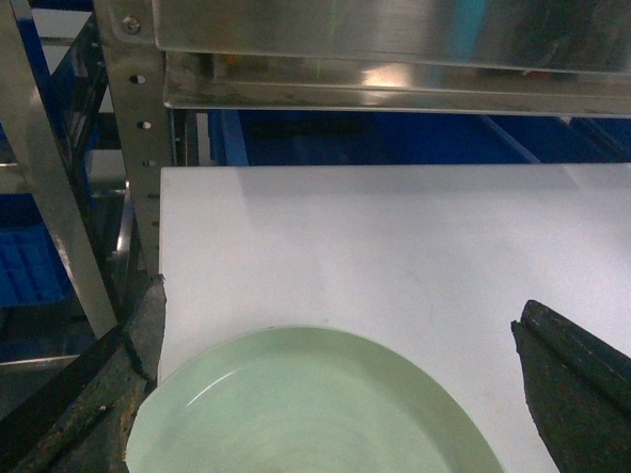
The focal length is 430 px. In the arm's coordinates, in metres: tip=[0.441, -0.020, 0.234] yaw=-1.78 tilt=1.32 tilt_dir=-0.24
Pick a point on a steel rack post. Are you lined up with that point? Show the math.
Steel rack post: at (28, 162)
Spot straight below the gripper: below the picture
Gap right in the picture ≈ -0.229 m
Gap up in the picture ≈ 0.254 m
Picture right, in the arm's axes = (cos(yaw), sin(yaw)) = (cos(-1.78), sin(-1.78)) = (-0.208, -0.978)
Picture up, in the arm's axes = (-sin(yaw), cos(yaw)) = (0.978, -0.208)
Move = gap right * picture right + gap up * picture up = -0.229 * (-0.208, -0.978) + 0.254 * (0.978, -0.208) = (0.296, 0.171) m
New position = tip + move = (0.441, -0.020) + (0.296, 0.171) = (0.737, 0.151) m
Length of the move = sqrt(0.296^2 + 0.171^2) = 0.342 m
Lined up (within 0.02 m)? 0.342 >= 0.02, so no
